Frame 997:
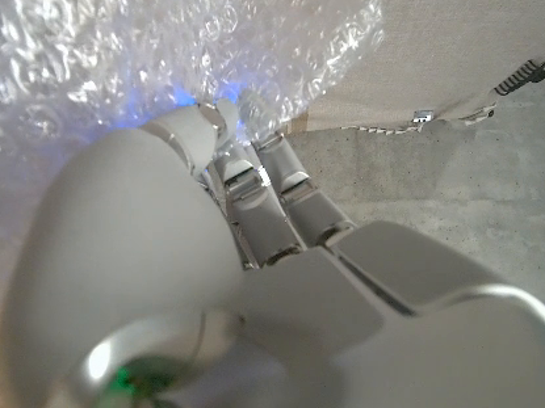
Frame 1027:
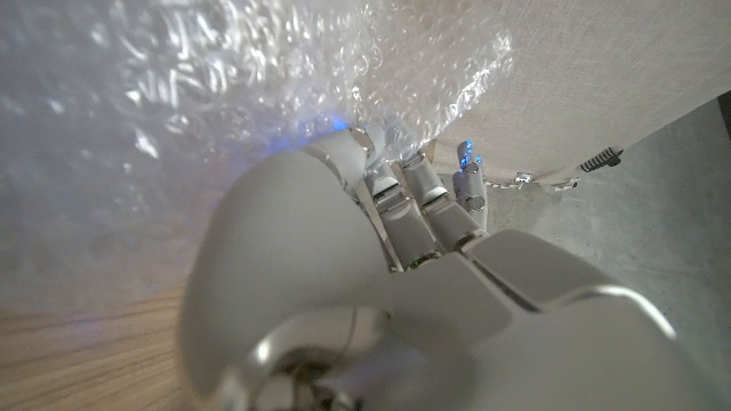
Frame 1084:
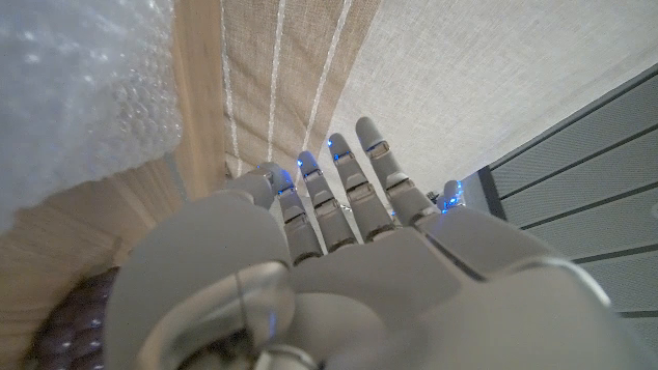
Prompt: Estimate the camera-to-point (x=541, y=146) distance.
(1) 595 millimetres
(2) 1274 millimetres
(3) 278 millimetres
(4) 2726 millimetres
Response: (2) 1274 millimetres

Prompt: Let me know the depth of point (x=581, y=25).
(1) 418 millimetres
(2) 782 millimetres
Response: (1) 418 millimetres

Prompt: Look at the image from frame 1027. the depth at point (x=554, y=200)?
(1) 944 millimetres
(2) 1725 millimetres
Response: (1) 944 millimetres

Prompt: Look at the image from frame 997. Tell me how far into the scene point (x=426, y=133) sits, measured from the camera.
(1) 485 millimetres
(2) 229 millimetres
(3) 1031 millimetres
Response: (3) 1031 millimetres

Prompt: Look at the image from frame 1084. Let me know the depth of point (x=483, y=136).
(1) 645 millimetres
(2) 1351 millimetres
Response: (1) 645 millimetres

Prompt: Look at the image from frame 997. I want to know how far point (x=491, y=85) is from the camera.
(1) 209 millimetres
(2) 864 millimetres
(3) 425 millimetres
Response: (2) 864 millimetres

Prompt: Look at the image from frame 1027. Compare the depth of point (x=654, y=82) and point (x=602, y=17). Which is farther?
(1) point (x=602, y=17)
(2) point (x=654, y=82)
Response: (2) point (x=654, y=82)

